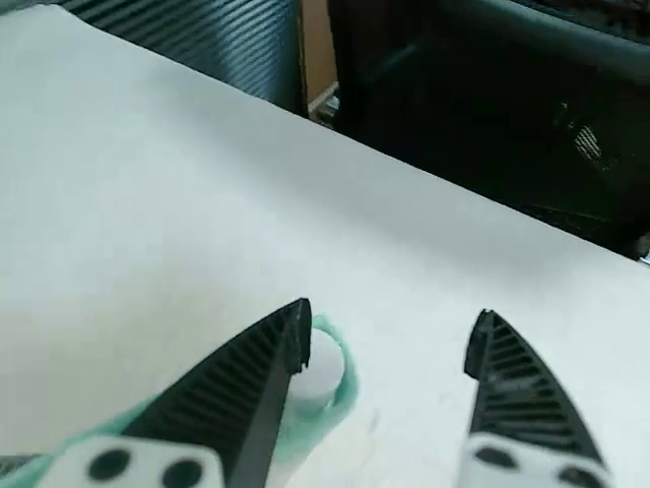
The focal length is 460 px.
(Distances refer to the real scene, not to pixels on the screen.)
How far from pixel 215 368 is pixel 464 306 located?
0.309 metres

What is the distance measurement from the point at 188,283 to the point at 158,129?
19.2 centimetres

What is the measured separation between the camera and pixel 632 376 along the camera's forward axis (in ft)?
1.166

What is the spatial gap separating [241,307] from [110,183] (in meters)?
0.181

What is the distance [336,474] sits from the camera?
29.5cm

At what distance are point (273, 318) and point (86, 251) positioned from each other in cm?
31.3

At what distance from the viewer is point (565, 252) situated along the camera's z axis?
42.7 centimetres

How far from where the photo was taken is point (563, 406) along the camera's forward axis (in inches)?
3.59

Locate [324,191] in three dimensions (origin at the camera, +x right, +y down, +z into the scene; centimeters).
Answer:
(-1.0, -5.1, 44.5)

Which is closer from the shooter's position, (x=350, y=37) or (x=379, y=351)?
(x=379, y=351)

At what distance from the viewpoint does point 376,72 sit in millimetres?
536

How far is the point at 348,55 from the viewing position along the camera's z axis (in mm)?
548

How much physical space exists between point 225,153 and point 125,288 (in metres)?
0.171

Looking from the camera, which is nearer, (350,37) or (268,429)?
(268,429)

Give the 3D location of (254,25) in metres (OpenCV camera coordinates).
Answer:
(-0.202, -0.545, 1.148)

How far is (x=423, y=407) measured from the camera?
0.326 meters

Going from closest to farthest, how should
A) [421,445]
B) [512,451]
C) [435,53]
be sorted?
[512,451], [421,445], [435,53]

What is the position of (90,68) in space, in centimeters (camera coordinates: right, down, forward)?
(-27.8, -20.0, 52.3)

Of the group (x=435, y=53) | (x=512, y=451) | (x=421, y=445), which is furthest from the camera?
(x=435, y=53)

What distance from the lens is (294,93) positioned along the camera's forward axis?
4.834 ft

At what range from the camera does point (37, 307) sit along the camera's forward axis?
0.344 m

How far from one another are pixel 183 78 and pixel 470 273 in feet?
1.262

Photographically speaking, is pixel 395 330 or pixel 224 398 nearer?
pixel 224 398
